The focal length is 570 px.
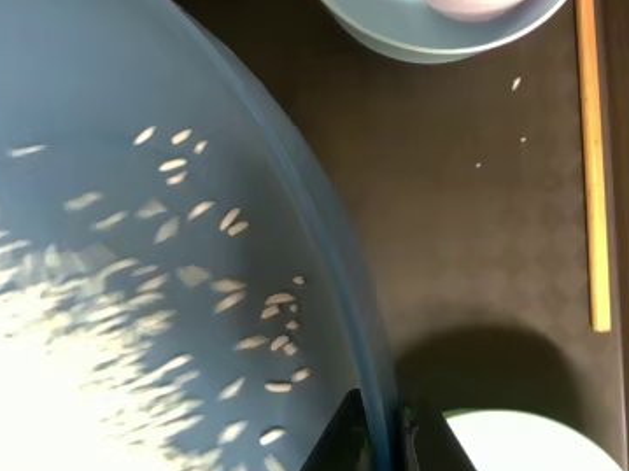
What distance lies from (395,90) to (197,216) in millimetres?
144

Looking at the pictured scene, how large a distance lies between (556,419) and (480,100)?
14.2cm

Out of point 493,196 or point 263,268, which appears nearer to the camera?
point 263,268

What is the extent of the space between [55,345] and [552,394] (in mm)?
195

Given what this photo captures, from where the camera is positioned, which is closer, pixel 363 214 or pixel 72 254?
pixel 72 254

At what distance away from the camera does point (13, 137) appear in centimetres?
13.7

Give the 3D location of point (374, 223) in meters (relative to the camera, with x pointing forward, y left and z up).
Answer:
(0.244, -0.026, 0.005)

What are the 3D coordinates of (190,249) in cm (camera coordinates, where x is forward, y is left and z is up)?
(13.0, 2.7, -0.3)

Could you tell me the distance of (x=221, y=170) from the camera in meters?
0.125

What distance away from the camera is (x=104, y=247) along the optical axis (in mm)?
134

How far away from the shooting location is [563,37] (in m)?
0.242

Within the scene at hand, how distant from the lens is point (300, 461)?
0.121 metres

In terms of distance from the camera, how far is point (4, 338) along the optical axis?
137 mm

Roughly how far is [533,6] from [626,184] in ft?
0.301

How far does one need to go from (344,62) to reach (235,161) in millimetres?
141

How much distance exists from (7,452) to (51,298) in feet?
0.118

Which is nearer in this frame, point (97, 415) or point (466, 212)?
point (97, 415)

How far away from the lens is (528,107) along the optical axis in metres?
0.242

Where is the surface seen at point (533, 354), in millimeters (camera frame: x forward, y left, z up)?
(238, -95, -51)

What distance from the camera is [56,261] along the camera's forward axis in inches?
5.33

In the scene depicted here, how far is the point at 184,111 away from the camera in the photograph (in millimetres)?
125
